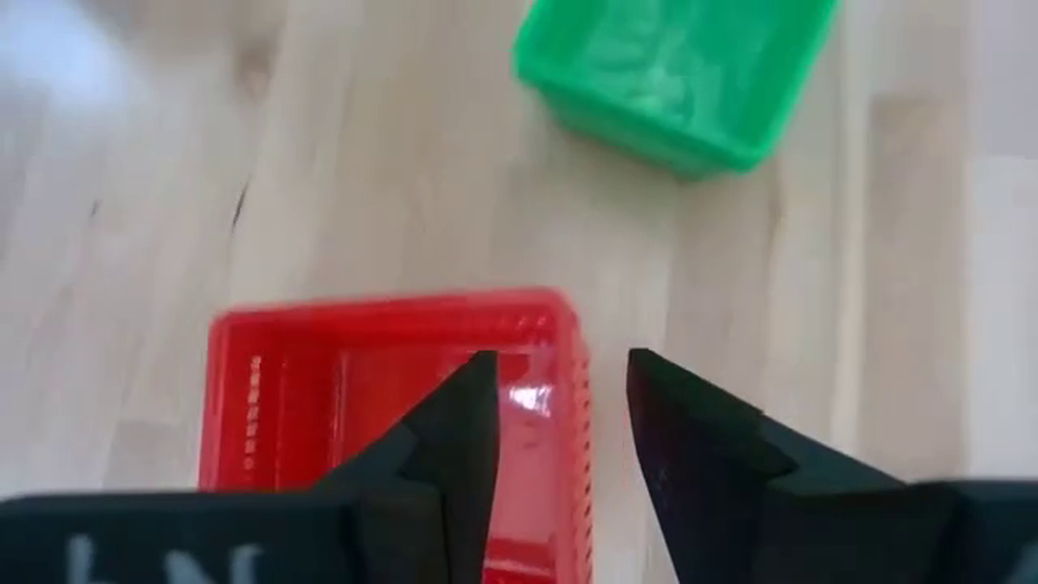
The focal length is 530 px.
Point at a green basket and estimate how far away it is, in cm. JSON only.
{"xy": [672, 75], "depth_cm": 27.3}
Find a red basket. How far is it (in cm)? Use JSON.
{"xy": [321, 367], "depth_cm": 25.9}
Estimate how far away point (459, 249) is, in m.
0.275
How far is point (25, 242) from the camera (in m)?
0.305
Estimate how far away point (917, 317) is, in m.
0.246
